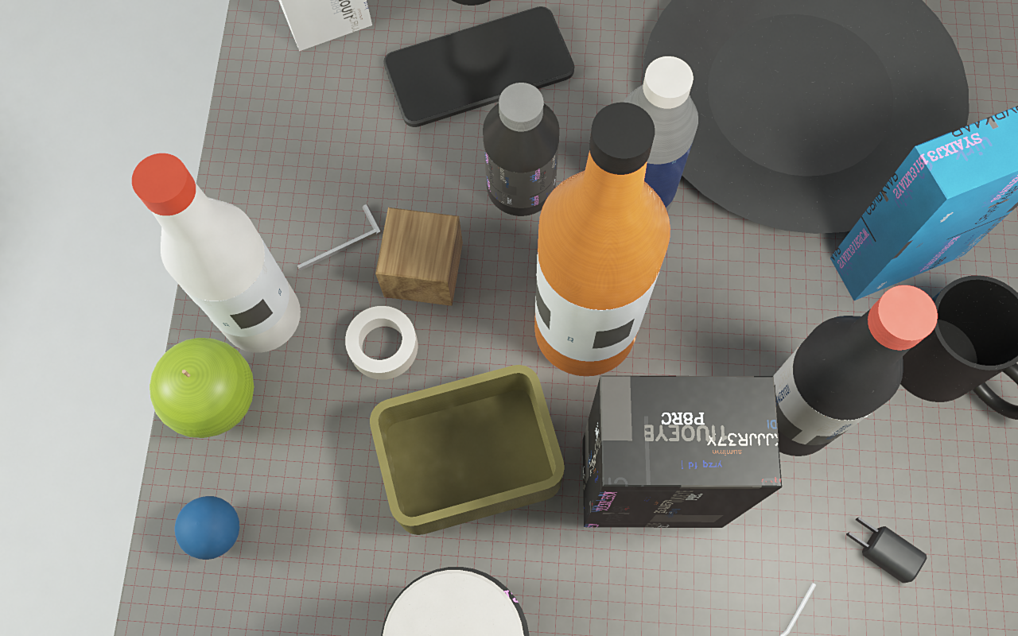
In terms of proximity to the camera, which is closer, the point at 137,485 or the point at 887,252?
the point at 887,252

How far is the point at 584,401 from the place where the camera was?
75.5 centimetres

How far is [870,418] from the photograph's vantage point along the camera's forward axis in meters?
0.749

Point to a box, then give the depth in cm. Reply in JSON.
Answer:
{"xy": [934, 206], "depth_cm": 62.3}

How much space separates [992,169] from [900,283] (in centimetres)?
18.1

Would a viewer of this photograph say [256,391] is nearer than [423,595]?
No

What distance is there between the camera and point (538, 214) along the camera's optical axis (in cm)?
80.3

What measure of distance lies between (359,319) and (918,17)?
1.677 feet

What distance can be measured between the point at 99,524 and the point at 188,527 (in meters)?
0.923

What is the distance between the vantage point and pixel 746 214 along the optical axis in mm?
782

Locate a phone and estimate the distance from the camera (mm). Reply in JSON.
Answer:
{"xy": [477, 65], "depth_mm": 837}

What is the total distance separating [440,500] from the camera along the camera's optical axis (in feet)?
2.396

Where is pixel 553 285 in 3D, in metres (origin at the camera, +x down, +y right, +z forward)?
(-0.019, 0.027, 0.617)

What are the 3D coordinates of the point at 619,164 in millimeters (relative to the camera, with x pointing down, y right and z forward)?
(-73, 53, 489)

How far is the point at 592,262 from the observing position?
0.571 m

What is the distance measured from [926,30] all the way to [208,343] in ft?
2.006

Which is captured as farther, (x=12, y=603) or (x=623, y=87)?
(x=12, y=603)

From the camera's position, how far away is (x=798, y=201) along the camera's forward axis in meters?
0.792

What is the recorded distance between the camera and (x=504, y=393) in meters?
0.754
